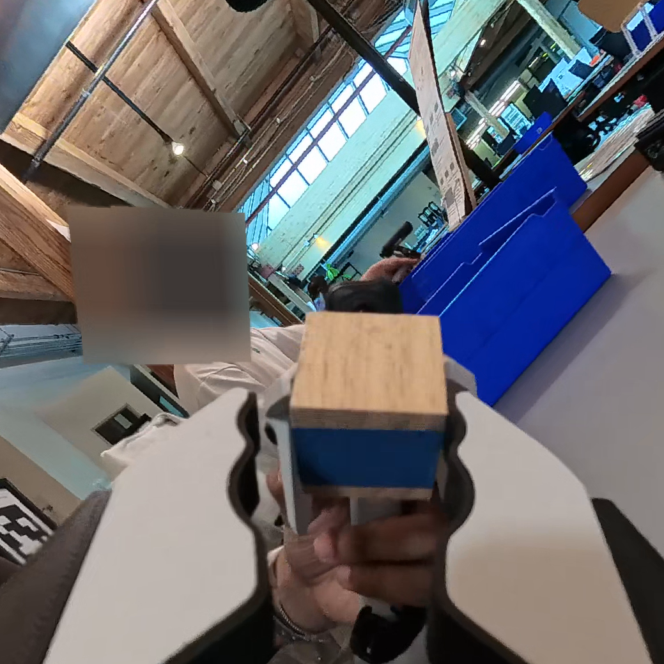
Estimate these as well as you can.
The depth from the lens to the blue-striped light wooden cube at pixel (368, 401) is 5 in.
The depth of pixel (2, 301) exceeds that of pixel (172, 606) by 190 in.
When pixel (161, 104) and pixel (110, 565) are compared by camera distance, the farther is pixel (161, 104).
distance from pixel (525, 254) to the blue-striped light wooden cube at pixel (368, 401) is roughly 17 in
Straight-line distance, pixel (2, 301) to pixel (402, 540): 218 in.
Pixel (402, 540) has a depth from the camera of 8 in.
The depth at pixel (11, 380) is 182 in.
